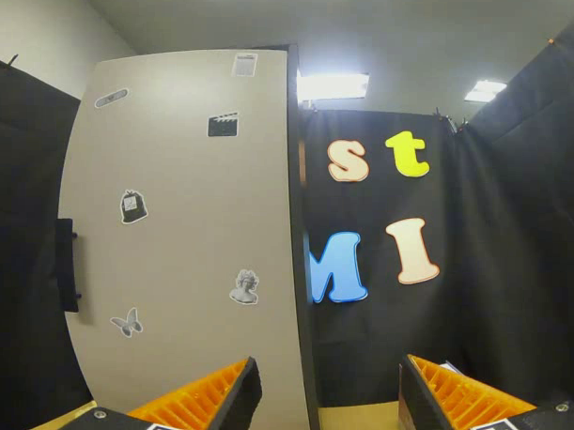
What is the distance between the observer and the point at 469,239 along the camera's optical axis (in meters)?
1.025

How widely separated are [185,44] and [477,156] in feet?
8.225

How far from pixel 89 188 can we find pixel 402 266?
1.071 metres

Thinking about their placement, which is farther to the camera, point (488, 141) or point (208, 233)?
point (488, 141)

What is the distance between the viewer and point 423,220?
3.825 ft

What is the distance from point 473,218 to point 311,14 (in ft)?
6.928

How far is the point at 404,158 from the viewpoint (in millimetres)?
1307

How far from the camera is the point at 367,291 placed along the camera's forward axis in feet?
3.560

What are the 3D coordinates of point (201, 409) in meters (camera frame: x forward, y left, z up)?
(0.092, 0.037, -0.085)

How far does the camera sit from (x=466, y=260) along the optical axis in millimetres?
1013

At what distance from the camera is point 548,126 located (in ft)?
2.025

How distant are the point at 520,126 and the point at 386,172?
64.2 cm

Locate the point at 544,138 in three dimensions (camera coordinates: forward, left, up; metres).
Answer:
(0.646, -0.777, 0.286)

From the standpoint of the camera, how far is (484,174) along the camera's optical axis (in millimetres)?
1041

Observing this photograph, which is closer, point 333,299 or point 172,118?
point 172,118

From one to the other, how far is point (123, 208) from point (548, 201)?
106.6 cm

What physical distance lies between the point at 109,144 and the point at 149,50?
2.469 m

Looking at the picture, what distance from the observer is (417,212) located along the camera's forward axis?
1.186 metres

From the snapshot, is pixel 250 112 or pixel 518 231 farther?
pixel 518 231

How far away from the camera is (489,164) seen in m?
1.007

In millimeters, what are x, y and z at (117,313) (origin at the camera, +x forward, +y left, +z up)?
(419, 287, -177)

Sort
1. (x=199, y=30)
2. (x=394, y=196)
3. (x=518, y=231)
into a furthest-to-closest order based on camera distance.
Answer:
1. (x=199, y=30)
2. (x=394, y=196)
3. (x=518, y=231)

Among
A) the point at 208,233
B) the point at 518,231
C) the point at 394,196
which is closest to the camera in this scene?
the point at 208,233
